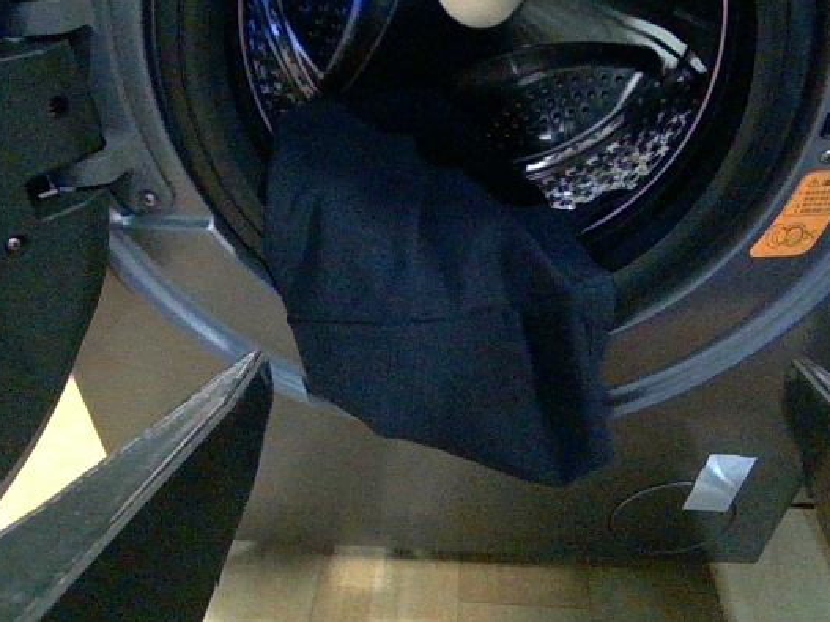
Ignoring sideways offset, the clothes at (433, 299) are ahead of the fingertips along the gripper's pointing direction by 28 centimeters.
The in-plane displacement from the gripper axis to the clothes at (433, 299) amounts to 3 centimeters left and 17 centimeters down.
